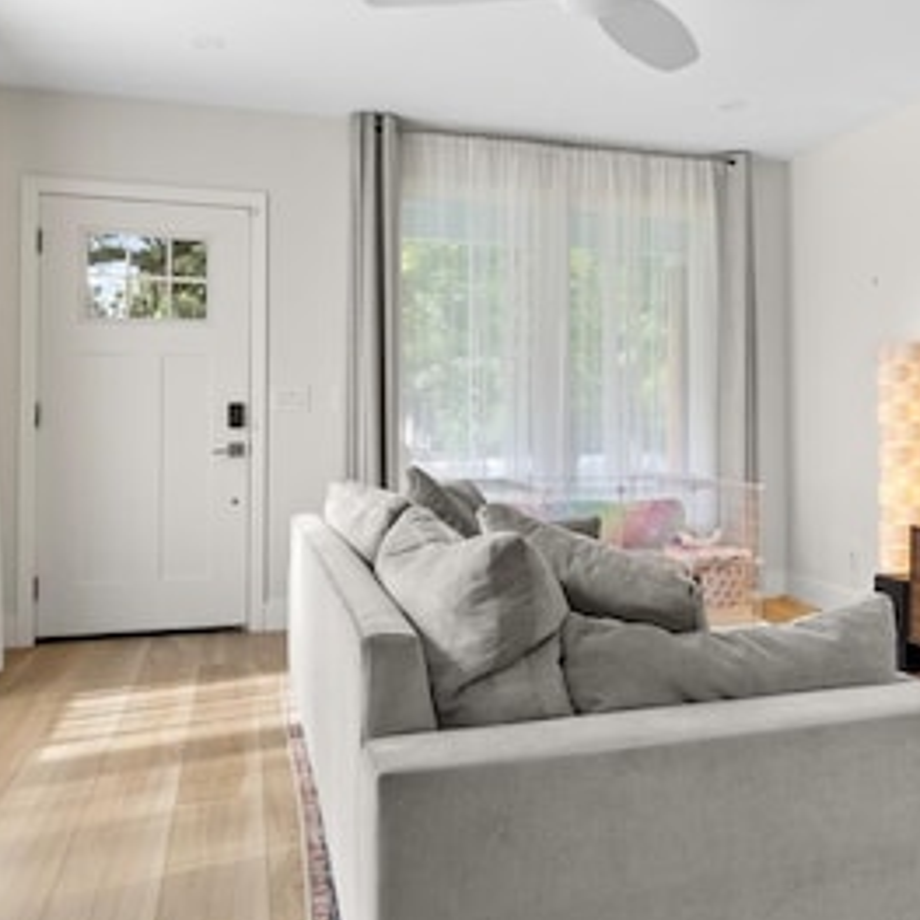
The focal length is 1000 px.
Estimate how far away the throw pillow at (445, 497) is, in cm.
277.0
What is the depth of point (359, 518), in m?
2.576
